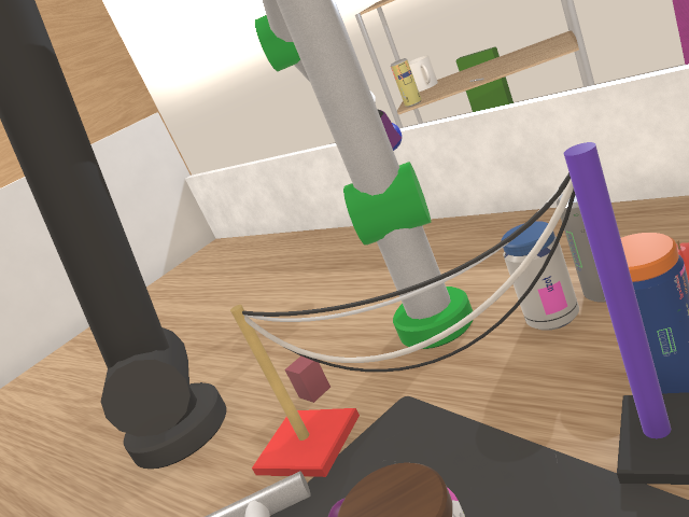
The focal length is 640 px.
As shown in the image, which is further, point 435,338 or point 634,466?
point 435,338

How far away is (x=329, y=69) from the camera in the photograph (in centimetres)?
71.1

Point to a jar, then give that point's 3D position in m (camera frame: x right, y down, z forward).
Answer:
(552, 285), at (0.236, 0.031, 0.728)

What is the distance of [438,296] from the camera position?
822 mm

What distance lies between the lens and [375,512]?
1.327 feet

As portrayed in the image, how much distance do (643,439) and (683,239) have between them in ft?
1.24

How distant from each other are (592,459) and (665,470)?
69 millimetres

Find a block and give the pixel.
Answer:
(308, 379)

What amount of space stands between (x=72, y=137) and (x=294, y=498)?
1.520 feet

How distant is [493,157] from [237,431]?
1.988 ft

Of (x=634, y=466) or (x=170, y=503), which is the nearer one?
(x=634, y=466)

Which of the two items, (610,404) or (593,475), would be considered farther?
(610,404)

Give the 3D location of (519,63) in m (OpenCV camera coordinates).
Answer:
(0.507, -0.566, 1.859)

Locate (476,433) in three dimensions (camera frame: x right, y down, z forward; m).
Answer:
(0.133, 0.177, 0.649)

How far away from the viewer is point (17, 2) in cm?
67.4

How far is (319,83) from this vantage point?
2.373 ft

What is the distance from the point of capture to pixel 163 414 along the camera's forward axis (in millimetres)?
809

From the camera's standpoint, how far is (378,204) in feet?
2.50

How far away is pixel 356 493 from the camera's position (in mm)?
426
